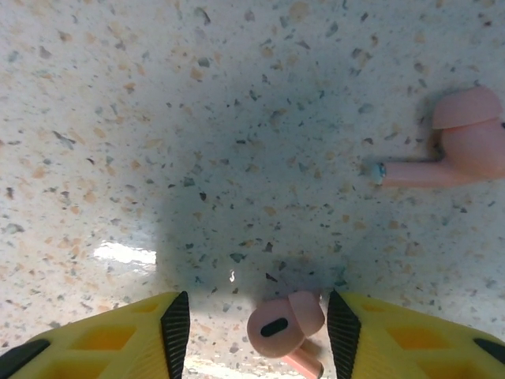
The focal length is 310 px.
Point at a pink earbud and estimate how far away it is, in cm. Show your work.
Pixel: (279, 325)
Opposite edges: (248, 334), (311, 335)
Size in pixels = √((311 - 248)² + (335 - 334)²) = 63 px
Physical size ≈ 1.8 cm
Depth = focal length × physical size / size in pixels = 310 × 1.8 / 63 = 8.9 cm
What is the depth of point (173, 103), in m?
0.081
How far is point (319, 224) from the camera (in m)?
0.087
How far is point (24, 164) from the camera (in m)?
0.089
